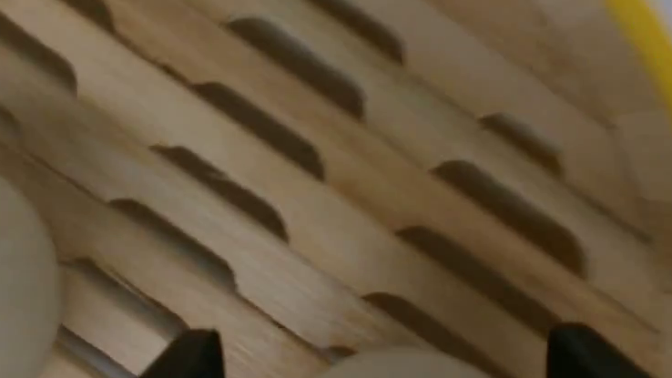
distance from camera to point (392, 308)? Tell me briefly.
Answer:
Around 15.4 centimetres.
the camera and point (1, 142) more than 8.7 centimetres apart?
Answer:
Yes.
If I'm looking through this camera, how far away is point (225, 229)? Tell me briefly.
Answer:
Roughly 15.3 centimetres.
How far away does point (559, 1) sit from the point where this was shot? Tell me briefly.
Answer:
15.1 centimetres.
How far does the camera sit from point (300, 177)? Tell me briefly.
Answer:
The camera is 15.4 centimetres from point (300, 177).
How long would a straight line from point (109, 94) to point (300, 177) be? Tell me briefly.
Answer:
Approximately 3.8 centimetres.
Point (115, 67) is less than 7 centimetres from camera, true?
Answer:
No.
